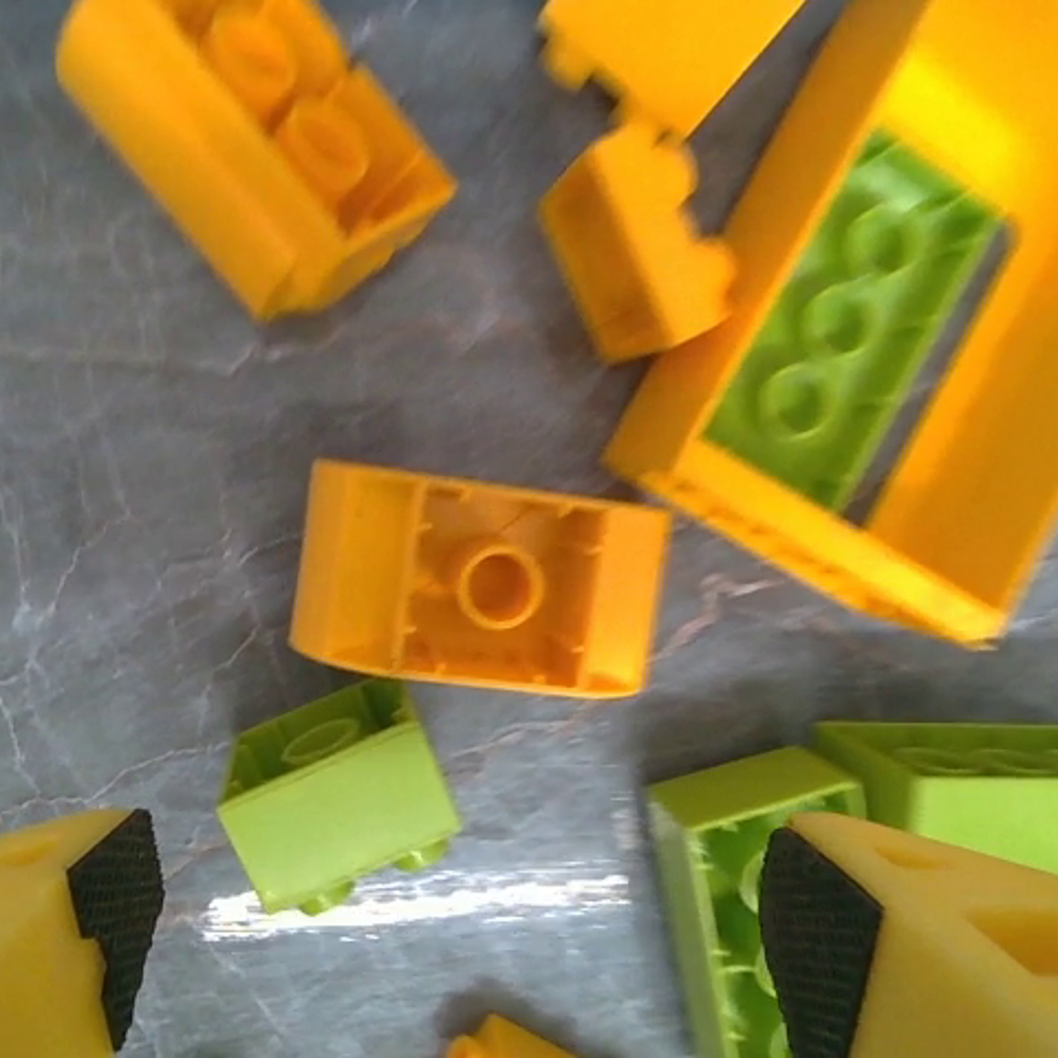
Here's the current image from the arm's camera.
Give me the depth of the small green brick at (336, 807).
A. 6.2 cm
B. 12.6 cm

B. 12.6 cm

Between the small green brick at (336, 807) and the upturned orange brick at (486, 583), how far is it?
A. 2.9 cm
B. 1.4 cm
C. 2.1 cm
D. 4.2 cm

D. 4.2 cm

How wide is the small green brick at (336, 807), for grasping purposes?
A. 3.2 cm
B. 6.9 cm

A. 3.2 cm

